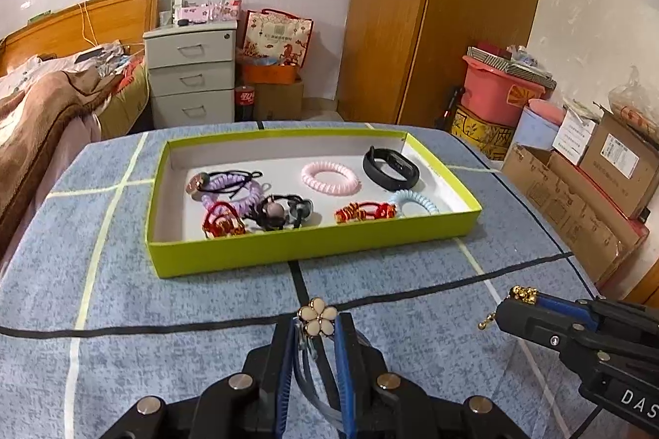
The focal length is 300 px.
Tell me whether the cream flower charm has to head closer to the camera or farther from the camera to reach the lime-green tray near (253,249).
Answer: farther
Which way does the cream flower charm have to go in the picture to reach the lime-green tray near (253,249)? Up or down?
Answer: up
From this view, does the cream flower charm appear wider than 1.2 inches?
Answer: Nope
